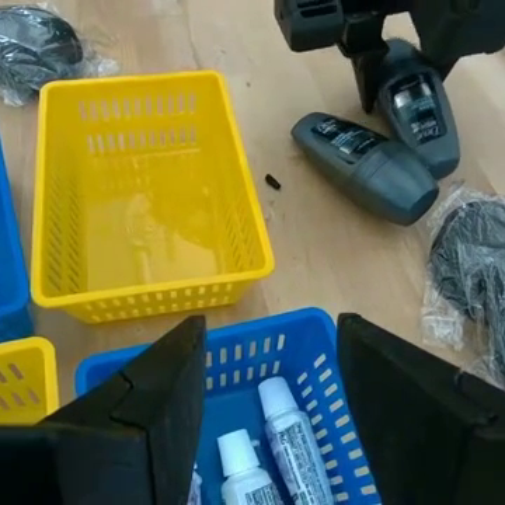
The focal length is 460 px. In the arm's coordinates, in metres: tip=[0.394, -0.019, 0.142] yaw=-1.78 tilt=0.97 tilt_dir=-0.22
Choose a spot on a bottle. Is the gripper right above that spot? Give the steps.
Bottle: pixel (288, 425)
Where the gripper would land: (244, 447)
Gap right in the picture ≈ 0.020 m
Gap up in the picture ≈ 0.009 m
Picture right, in the arm's axes = (cos(yaw), sin(yaw)) = (cos(-1.78), sin(-1.78)) = (-0.208, -0.978)
Picture up, in the arm's axes = (-sin(yaw), cos(yaw)) = (0.978, -0.208)
Move = gap right × picture right + gap up × picture up = 0.020 × (-0.208, -0.978) + 0.009 × (0.978, -0.208) = (0.005, -0.021) m
New position = tip + move = (0.394, -0.019) + (0.005, -0.021) = (0.399, -0.040) m
Distance to move = √(0.005² + (-0.021)²) = 0.022 m
Lined up (within 0.02 m)? 0.022 ≥ 0.02, so no
